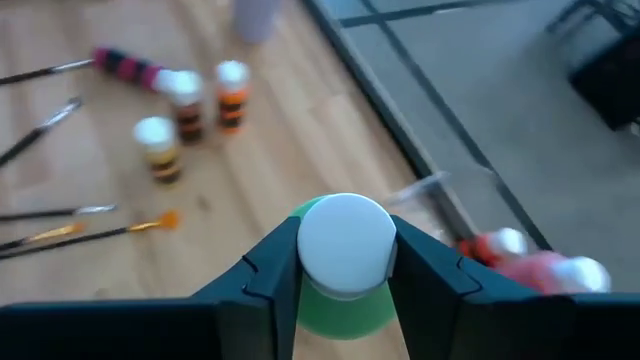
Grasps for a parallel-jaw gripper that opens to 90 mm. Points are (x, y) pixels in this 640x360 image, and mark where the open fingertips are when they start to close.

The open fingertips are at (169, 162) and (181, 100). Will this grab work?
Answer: No

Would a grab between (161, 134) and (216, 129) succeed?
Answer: No

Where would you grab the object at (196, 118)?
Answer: [[158, 104], [211, 101]]

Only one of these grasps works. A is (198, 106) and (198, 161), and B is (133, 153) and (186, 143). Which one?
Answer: B

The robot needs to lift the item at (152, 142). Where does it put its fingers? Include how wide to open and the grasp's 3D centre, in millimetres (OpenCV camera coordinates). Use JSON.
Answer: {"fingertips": [[132, 155], [186, 142]], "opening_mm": 50, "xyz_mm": [-154, -27, 315]}

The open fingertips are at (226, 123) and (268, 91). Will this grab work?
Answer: No

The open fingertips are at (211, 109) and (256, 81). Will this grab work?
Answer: Yes

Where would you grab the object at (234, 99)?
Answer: [[207, 89], [255, 94]]

